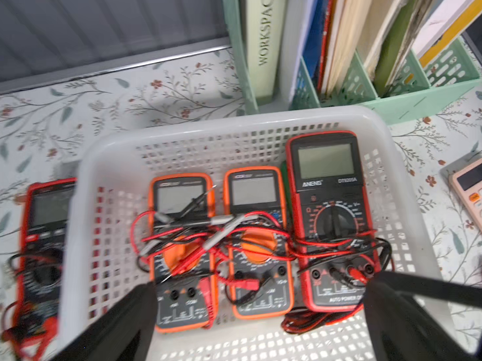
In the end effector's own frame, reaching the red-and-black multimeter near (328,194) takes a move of 83 mm right, 54 mm down and 156 mm forward.
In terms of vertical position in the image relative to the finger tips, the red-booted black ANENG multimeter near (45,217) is further up.
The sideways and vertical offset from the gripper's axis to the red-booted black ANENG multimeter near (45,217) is 259 mm left and 84 mm down.
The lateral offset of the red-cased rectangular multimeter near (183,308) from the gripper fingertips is 84 mm left.
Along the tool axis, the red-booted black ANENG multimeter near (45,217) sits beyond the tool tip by 155 mm.
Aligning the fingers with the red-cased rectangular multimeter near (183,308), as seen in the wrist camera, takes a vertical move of 162 mm down.
